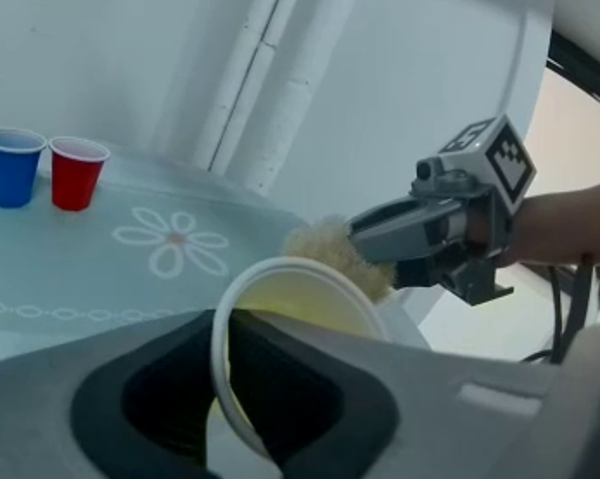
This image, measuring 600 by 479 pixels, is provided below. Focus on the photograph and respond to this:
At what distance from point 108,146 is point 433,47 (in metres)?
0.972

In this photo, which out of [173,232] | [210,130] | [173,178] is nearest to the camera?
[173,232]

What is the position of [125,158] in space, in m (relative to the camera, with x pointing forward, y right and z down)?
(0.439, -0.358, -0.162)

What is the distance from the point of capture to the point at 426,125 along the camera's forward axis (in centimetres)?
74.9

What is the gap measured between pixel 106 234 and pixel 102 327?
130 mm

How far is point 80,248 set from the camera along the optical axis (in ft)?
0.676

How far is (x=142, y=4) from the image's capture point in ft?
1.453

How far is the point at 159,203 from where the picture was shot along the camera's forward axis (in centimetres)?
36.5

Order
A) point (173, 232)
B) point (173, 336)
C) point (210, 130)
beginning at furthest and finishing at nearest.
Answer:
point (210, 130), point (173, 232), point (173, 336)

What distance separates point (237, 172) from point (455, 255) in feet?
1.867

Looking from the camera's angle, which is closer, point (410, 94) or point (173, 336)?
point (173, 336)

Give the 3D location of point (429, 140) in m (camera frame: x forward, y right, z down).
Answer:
(0.760, 0.408, -0.281)

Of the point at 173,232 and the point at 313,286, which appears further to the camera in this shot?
the point at 173,232

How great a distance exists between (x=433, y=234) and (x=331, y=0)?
0.632 metres

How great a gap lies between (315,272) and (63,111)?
2.427 feet

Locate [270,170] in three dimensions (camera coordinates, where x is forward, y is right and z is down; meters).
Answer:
(0.654, -0.072, -0.177)

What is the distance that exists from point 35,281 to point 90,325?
6.6 cm

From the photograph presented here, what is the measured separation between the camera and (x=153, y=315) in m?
0.203

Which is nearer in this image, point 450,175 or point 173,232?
point 450,175

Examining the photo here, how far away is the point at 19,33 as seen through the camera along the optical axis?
22.0 centimetres

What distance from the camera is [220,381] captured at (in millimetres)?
96

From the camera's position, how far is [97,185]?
30.7 centimetres

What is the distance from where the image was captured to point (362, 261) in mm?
209
